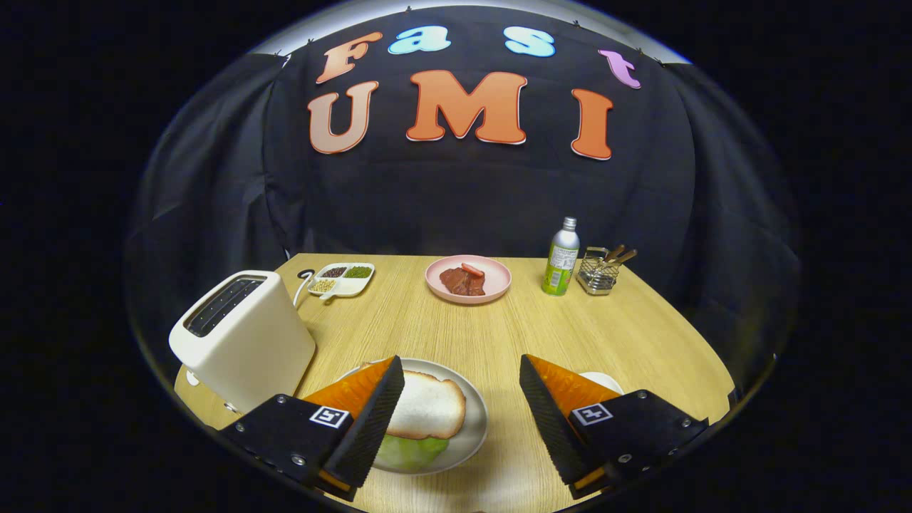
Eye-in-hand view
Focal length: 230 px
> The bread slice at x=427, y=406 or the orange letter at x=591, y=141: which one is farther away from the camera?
The orange letter
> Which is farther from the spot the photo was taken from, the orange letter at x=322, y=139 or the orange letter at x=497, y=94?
The orange letter at x=322, y=139
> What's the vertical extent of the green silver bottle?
200 mm
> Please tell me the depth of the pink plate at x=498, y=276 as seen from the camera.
579 mm
